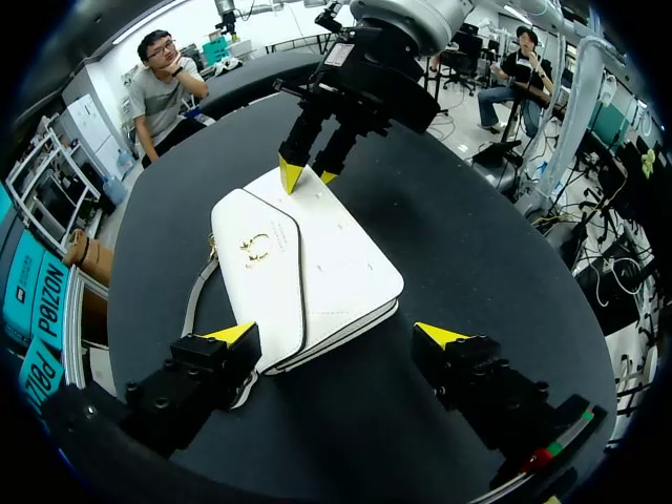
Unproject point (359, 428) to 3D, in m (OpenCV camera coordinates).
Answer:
(0.021, 0.157, 0.148)

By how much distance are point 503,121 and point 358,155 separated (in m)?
3.063

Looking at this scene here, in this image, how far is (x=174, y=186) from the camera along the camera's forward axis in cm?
37.3

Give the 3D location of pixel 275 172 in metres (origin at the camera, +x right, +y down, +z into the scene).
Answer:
(-0.071, -0.092, 0.247)

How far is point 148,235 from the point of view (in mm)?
310

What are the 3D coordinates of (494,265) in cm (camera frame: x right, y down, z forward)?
(18.1, 1.7, 20.7)

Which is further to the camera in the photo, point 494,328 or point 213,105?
point 213,105

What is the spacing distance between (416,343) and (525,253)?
0.227 metres

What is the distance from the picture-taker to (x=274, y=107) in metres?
0.487

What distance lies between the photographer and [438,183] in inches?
10.90

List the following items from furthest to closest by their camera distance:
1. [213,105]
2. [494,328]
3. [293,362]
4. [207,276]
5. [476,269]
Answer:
[213,105], [207,276], [476,269], [494,328], [293,362]

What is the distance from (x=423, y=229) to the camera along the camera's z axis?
0.242 metres

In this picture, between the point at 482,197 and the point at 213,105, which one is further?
the point at 213,105

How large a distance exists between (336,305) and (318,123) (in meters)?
0.159

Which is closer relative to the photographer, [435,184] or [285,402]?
[285,402]

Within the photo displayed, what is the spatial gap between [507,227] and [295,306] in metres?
0.275

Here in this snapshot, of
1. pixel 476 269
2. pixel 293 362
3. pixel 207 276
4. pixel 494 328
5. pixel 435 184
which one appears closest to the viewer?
pixel 293 362

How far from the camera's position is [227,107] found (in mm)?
780

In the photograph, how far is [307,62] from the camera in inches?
31.56

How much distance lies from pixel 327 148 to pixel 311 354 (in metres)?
0.197

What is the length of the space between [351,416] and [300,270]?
0.138 m

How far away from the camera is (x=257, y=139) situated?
15.71 inches

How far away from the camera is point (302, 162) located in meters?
0.205
